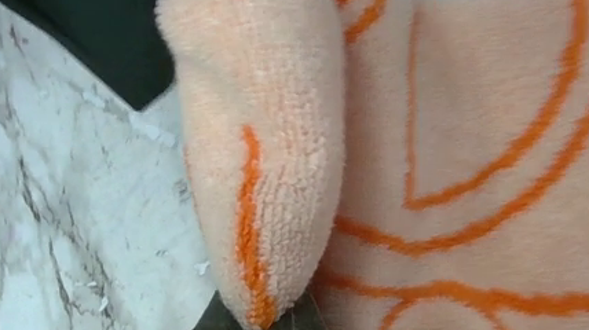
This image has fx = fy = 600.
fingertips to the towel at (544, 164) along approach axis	2cm
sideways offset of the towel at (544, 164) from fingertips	Right by 7cm
